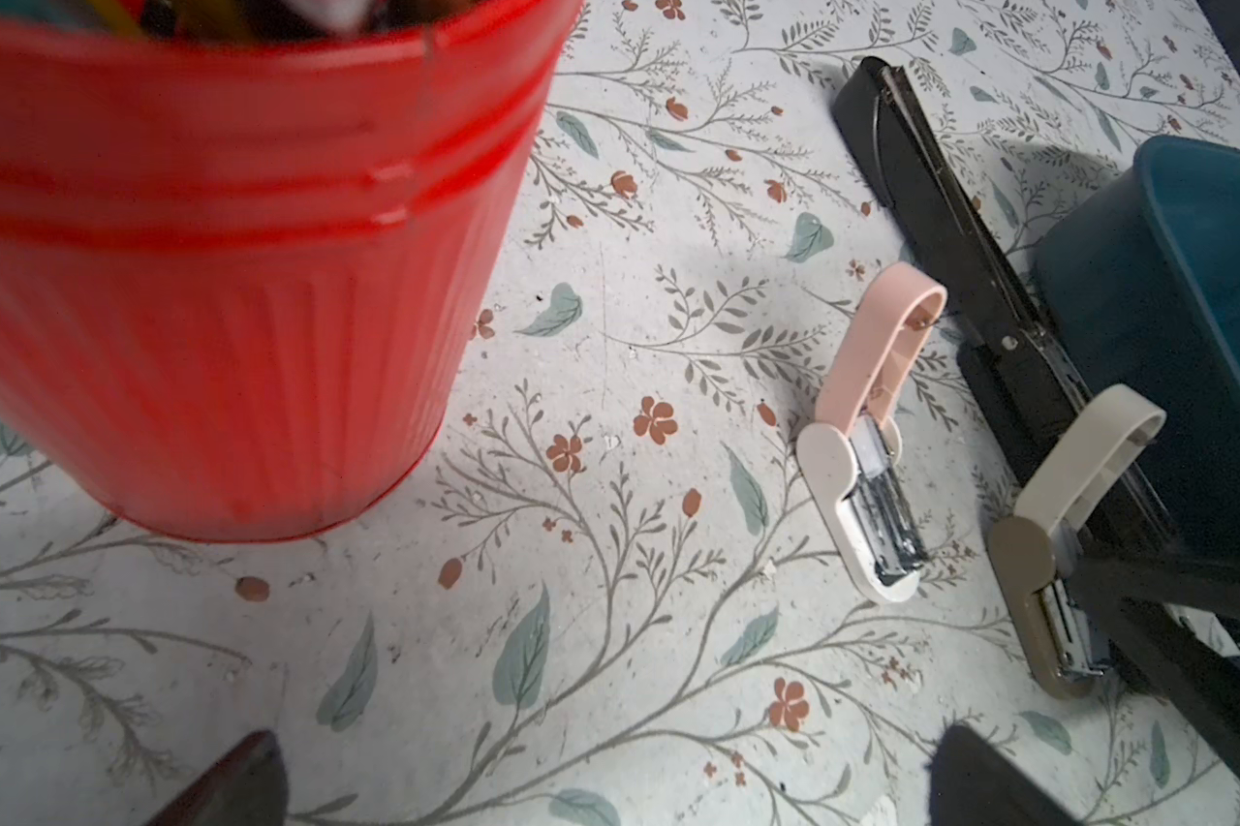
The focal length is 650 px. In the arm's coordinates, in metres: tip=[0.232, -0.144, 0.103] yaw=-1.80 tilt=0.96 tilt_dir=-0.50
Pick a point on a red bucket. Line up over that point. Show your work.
Red bucket: at (182, 244)
Going straight down, the gripper lands at: (473, 749)
Offset right in the image ≈ -0.056 m
Offset up in the image ≈ 0.040 m
Image right, in the arm's axes = (cos(yaw), sin(yaw)) = (cos(-1.80), sin(-1.80)) = (-0.227, -0.974)
Image up, in the arm's axes = (-sin(yaw), cos(yaw)) = (0.974, -0.227)
Move = offset right × image right + offset up × image up = -0.056 × (-0.227, -0.974) + 0.040 × (0.974, -0.227) = (0.052, 0.045) m
New position = tip + move = (0.232, -0.144) + (0.052, 0.045) = (0.284, -0.099) m
Length of the move = √(0.052² + 0.045²) = 0.069 m
Already lined up (within 0.02 m)? 0.069 ≥ 0.02, so no
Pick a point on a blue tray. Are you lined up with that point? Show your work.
Blue tray: at (1196, 309)
Going straight down, the gripper lands at: (473, 749)
Offset right in the image ≈ 0.273 m
Offset up in the image ≈ 0.147 m
Image right, in the arm's axes = (cos(yaw), sin(yaw)) = (cos(-1.80), sin(-1.80)) = (-0.227, -0.974)
Image up, in the arm's axes = (-sin(yaw), cos(yaw)) = (0.974, -0.227)
Move = offset right × image right + offset up × image up = 0.273 × (-0.227, -0.974) + 0.147 × (0.974, -0.227) = (0.081, -0.299) m
New position = tip + move = (0.232, -0.144) + (0.081, -0.299) = (0.313, -0.443) m
Length of the move = √(0.081² + (-0.299)²) = 0.310 m
Lined up (within 0.02 m)? 0.310 ≥ 0.02, so no
